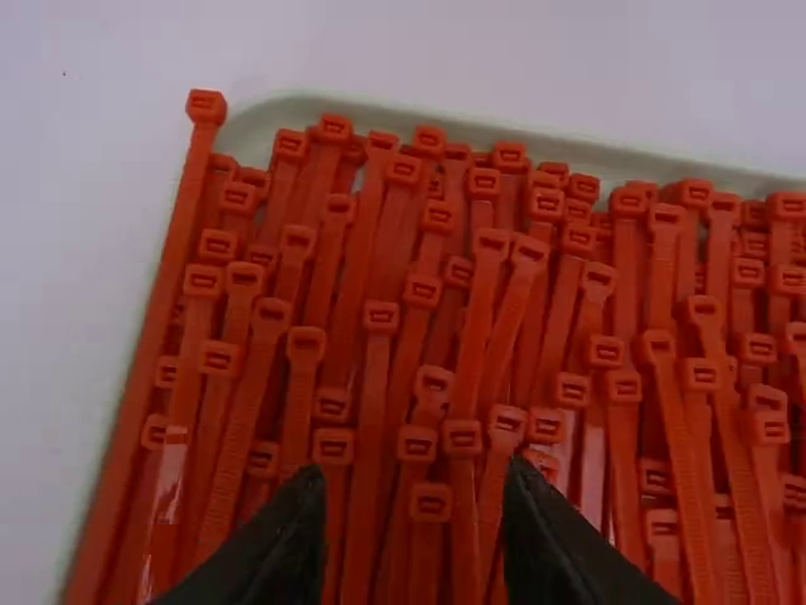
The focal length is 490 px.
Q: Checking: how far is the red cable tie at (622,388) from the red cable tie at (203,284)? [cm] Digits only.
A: 10.5
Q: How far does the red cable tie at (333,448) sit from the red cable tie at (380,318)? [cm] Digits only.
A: 3.3
